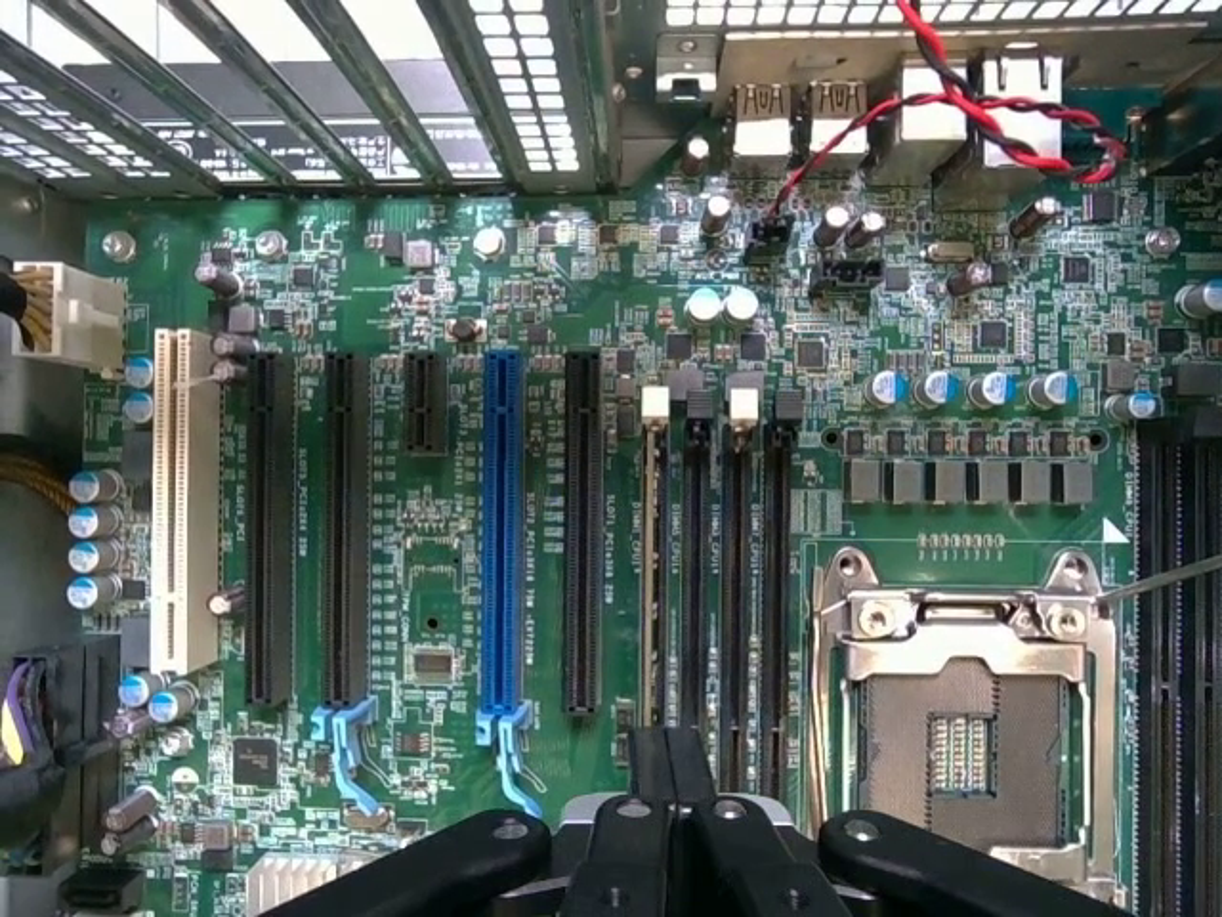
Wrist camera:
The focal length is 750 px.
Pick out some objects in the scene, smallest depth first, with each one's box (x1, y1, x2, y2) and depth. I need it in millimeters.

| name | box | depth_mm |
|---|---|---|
| cylindrical capacitor | [1008, 197, 1062, 241] | 180 |
| cylindrical capacitor | [844, 210, 886, 248] | 180 |
| cylindrical capacitor | [1174, 279, 1222, 321] | 181 |
| cylindrical capacitor | [945, 262, 991, 296] | 181 |
| cylindrical capacitor | [813, 204, 852, 248] | 181 |
| cylindrical capacitor | [1027, 371, 1077, 411] | 182 |
| cylindrical capacitor | [966, 371, 1014, 411] | 183 |
| cylindrical capacitor | [701, 195, 731, 237] | 183 |
| cylindrical capacitor | [913, 371, 960, 409] | 184 |
| cylindrical capacitor | [863, 371, 907, 409] | 185 |
| white expansion slot | [151, 329, 221, 674] | 185 |
| black expansion slot | [323, 353, 370, 707] | 191 |
| cylindrical capacitor | [67, 573, 122, 611] | 191 |
| cylindrical capacitor | [147, 682, 199, 724] | 191 |
| cylindrical capacitor | [69, 539, 122, 575] | 192 |
| black expansion slot | [563, 350, 605, 716] | 192 |
| black expansion slot | [244, 353, 296, 707] | 192 |
| cylindrical capacitor | [67, 504, 124, 541] | 194 |
| cylindrical capacitor | [69, 468, 124, 504] | 195 |
| cylindrical capacitor | [103, 787, 160, 833] | 196 |

